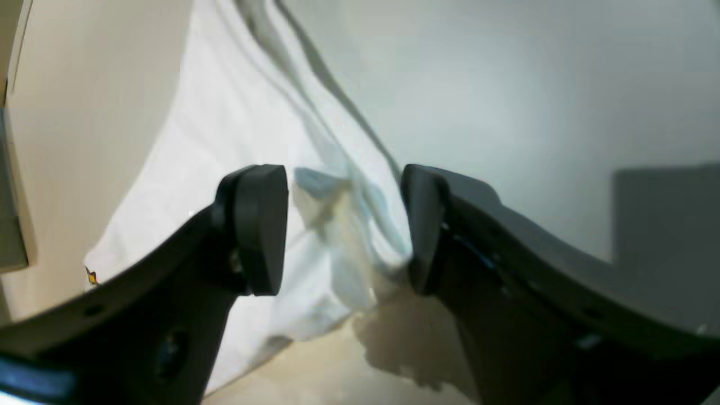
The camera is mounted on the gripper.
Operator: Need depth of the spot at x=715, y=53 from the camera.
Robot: about 7.3 centimetres
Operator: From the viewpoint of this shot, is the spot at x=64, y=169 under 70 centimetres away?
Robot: yes
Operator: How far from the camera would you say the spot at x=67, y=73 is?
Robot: about 25.9 centimetres
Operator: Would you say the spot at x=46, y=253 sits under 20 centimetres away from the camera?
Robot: no
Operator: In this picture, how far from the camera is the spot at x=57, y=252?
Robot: about 34.5 centimetres
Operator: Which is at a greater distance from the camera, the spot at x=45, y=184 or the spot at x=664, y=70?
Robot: the spot at x=45, y=184
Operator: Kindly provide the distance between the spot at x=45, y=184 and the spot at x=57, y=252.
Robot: about 7.8 centimetres
